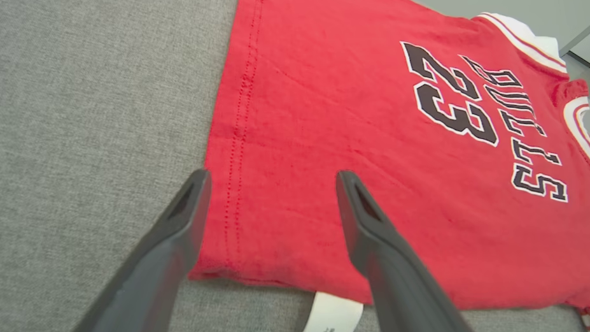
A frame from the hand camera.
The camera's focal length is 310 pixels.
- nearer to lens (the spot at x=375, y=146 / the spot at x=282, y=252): The spot at x=282, y=252.
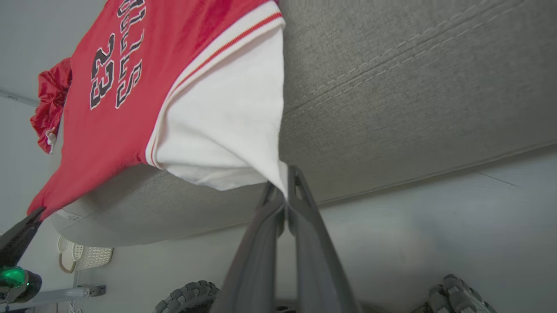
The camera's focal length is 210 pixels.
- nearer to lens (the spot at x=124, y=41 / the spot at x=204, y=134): The spot at x=204, y=134.
